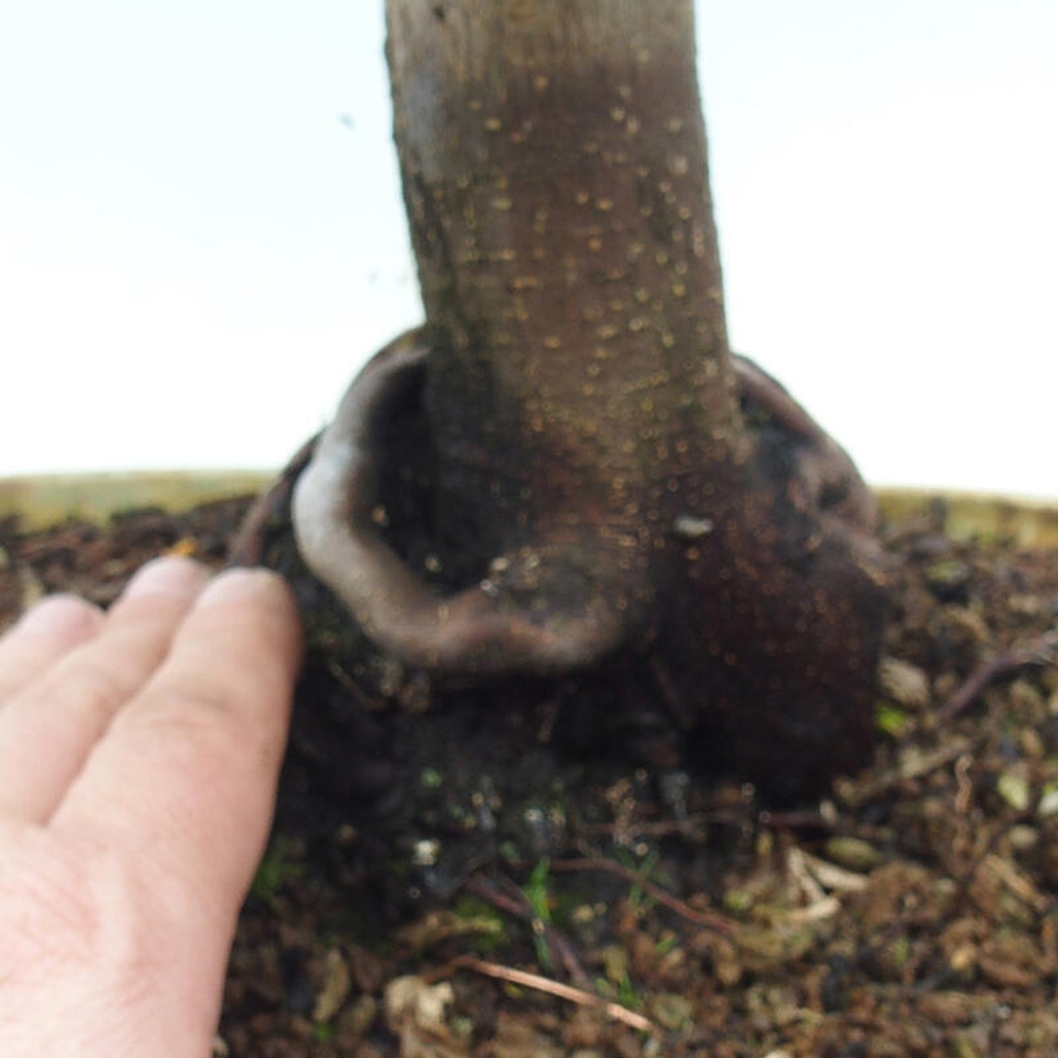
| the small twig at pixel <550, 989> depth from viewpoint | 12.5in |
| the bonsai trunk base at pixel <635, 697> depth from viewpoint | 13.5in |
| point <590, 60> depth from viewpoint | 11.0in |
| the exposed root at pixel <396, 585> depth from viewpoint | 12.3in |
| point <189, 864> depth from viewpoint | 11.2in |
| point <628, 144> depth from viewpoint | 11.4in |
